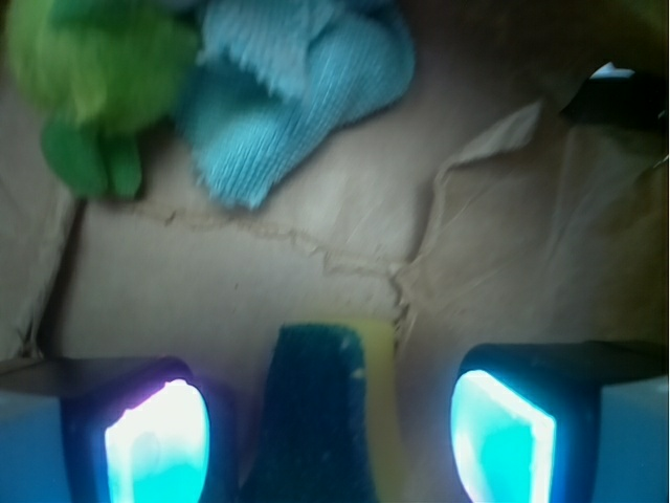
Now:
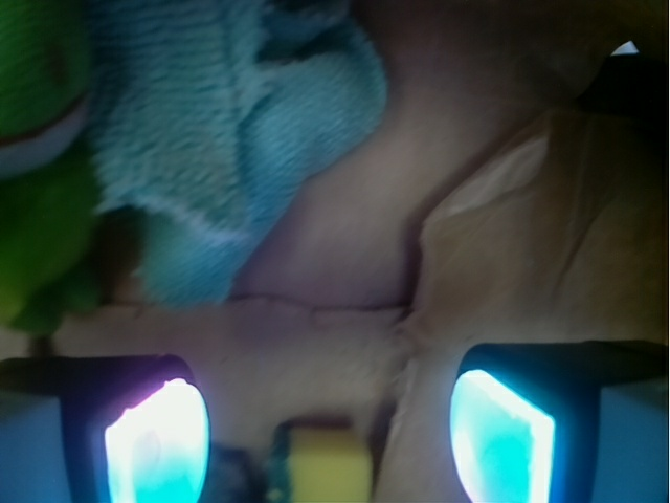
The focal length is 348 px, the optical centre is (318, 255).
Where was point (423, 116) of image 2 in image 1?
[439, 103]
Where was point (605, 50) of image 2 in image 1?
[586, 72]
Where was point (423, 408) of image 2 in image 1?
[416, 374]
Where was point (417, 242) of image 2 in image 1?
[425, 206]
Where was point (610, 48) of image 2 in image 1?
[591, 70]
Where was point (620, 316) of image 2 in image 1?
[602, 304]
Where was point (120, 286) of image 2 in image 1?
[159, 191]
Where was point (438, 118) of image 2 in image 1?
[450, 107]
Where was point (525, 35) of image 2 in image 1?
[521, 54]
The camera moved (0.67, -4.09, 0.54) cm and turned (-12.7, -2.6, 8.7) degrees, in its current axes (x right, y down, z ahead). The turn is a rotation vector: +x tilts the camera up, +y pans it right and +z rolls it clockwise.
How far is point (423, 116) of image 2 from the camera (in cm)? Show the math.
Match in image 1: (439, 103)
Lens distortion: small
Corrected for the turn = (439, 103) rotated by (12.7, 2.6, -8.7) degrees = (441, -26)
Parallax in y = -26 − 116 = -142 px
Pixels from centre = -26 − 255 = -281 px
Depth = (focal length × move down − pixels from centre × move ahead) / parallax = (348 × (-4.09) − (-281) × 0.54) / (-142) = (-1423.32 − (-151.74)) / (-142) = -1271.58 / (-142) = 9.0 cm
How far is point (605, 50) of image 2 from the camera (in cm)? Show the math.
Match in image 1: (586, 72)
Lens distortion: too large to triangulate
Estimated depth ≈ 7.6 cm
